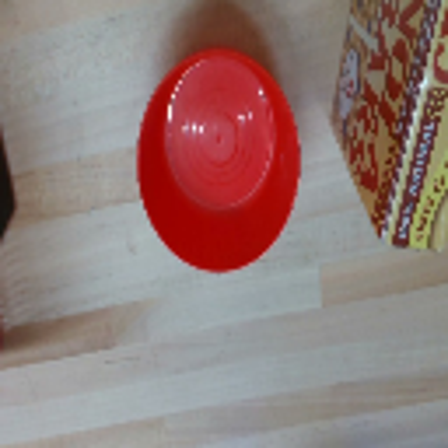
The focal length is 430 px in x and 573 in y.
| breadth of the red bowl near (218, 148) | 11 centimeters |
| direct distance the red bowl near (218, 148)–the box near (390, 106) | 13 centimeters |
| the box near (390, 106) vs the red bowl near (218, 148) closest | the box |
